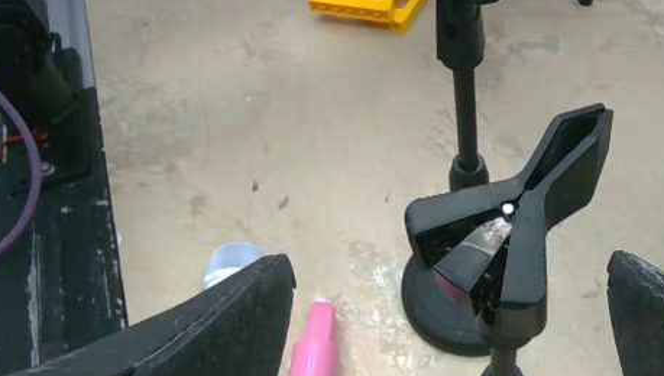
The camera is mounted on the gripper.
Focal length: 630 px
| nearer to lens (the spot at x=155, y=203 / the spot at x=563, y=294) | spot at x=563, y=294 |
| depth at the spot at x=236, y=252 (millimeters) | 487 |
| camera depth of the spot at x=311, y=301 (millimeters) | 498 |
| the spot at x=590, y=230 depth value (millimeters) | 487 |
| closer to viewer the spot at x=42, y=96 vs the spot at x=481, y=288 | spot at x=481, y=288 |
